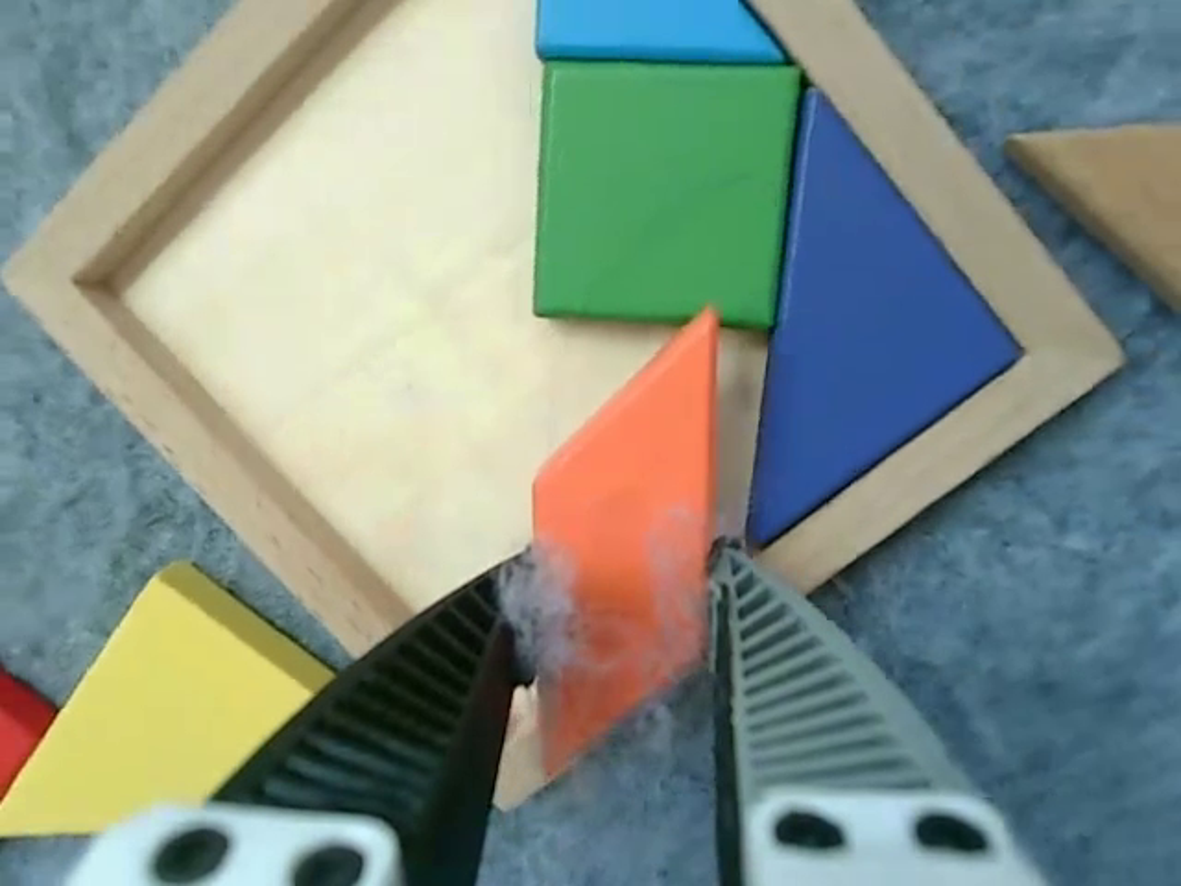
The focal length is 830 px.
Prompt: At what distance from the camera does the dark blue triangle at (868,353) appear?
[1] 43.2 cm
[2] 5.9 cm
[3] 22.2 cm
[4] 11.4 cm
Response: [4] 11.4 cm

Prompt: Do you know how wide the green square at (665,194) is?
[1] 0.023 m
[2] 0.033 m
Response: [2] 0.033 m

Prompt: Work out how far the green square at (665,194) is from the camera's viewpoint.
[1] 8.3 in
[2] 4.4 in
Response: [2] 4.4 in

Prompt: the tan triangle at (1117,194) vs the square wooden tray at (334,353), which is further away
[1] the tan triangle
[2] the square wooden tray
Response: [2] the square wooden tray

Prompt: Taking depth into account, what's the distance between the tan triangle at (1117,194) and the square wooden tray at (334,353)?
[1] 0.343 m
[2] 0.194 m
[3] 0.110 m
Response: [3] 0.110 m

